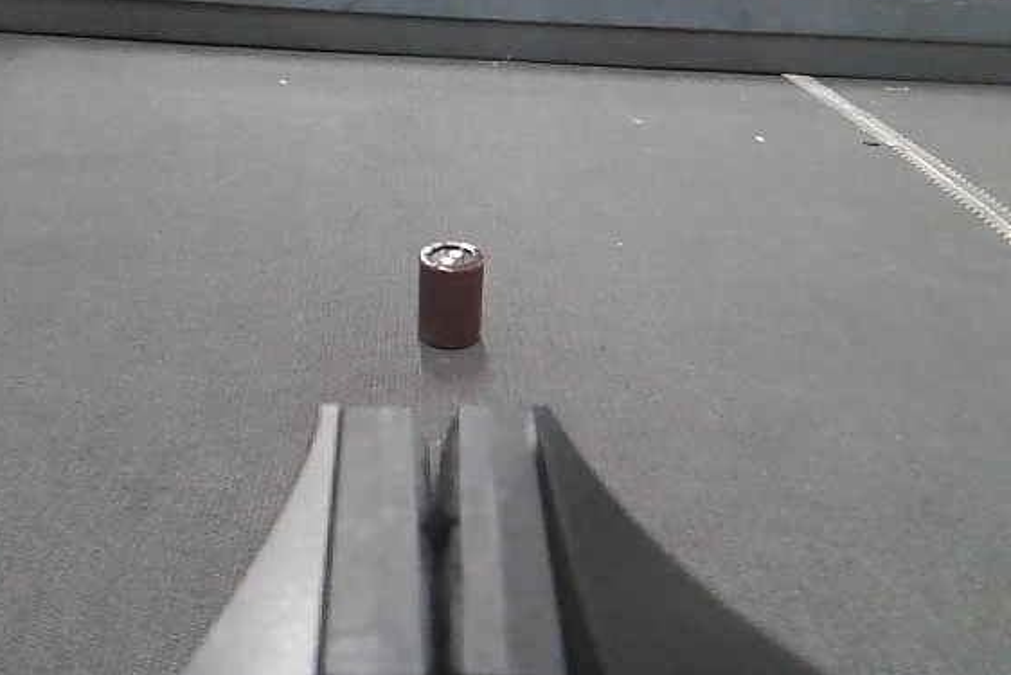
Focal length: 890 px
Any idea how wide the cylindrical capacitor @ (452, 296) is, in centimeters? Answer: Approximately 2.9 centimeters
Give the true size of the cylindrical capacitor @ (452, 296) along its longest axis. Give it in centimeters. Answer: Approximately 4.9 centimeters
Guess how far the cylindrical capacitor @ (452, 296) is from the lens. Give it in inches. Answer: Approximately 15.7 inches
